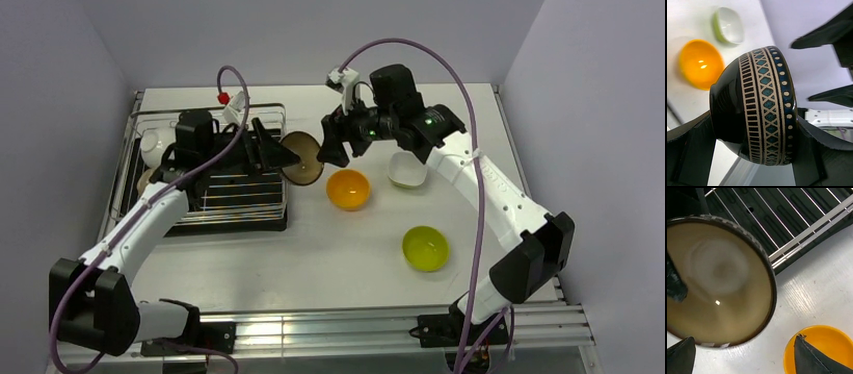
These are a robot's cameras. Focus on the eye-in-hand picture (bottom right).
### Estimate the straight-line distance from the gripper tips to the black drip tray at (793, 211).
343 mm.

